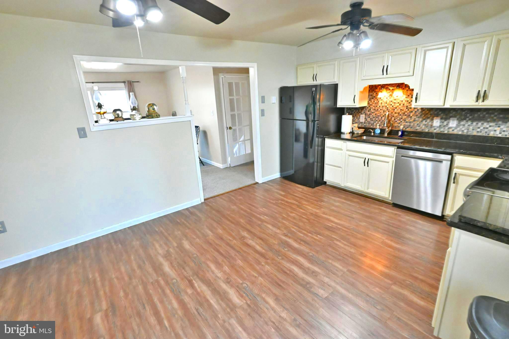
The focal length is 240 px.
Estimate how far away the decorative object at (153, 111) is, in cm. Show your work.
Endpoints: (152, 103), (152, 118)
Real size ~ 20.8 cm
Apparent size = 118 - 103 = 15 px
Distance from the camera = focal length * real size / apparent size = 240 * 20.8 / 15 = 332.8 cm
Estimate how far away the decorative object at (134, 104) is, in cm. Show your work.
Endpoints: (133, 92), (134, 120)
Real size ~ 35.3 cm
Apparent size = sqrt((134 - 133)**2 + (120 - 92)**2) = 28 px
Distance from the camera = focal length * real size / apparent size = 240 * 35.3 / 28 = 302.6 cm
